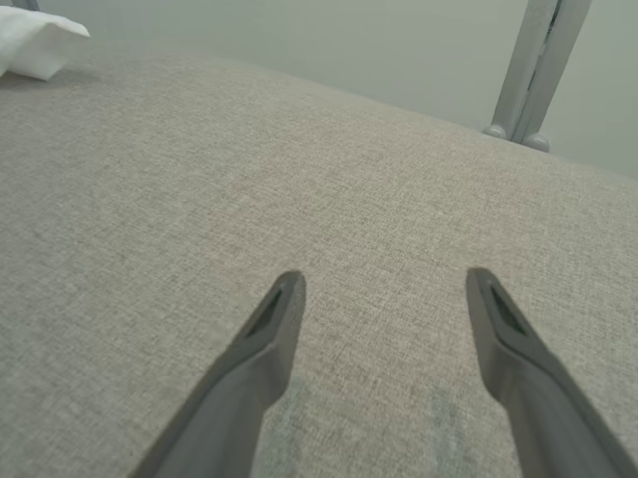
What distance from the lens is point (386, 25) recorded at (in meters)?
0.593

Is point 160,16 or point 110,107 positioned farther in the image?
point 160,16

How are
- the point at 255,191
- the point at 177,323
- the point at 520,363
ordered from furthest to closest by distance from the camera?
1. the point at 255,191
2. the point at 177,323
3. the point at 520,363

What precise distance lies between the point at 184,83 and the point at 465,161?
8.23 inches

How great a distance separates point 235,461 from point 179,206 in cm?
14.8

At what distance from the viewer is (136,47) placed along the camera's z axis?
0.381 m

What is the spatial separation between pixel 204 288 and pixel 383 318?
0.068 m

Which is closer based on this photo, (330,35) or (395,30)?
(395,30)

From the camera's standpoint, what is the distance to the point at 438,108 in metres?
0.625

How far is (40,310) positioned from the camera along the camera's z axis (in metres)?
0.152

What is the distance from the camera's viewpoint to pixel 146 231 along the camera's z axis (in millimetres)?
182

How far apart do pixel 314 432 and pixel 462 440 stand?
4.5 centimetres

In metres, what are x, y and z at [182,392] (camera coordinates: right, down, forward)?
(-0.041, 0.047, 0.129)

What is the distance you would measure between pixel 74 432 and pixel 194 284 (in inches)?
2.33

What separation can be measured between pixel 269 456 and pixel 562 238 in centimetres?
16.7

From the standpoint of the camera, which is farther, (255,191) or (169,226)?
(255,191)

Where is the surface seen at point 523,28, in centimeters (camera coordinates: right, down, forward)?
(26.7, -27.7, 50.6)

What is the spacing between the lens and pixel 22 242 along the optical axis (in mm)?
178

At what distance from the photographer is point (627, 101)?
0.492 metres

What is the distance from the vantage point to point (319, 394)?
0.127 m

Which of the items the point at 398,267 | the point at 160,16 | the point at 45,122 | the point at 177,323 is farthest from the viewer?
the point at 160,16

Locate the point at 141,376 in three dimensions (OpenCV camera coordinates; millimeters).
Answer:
(-55, 43, 133)

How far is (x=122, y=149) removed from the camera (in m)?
0.232
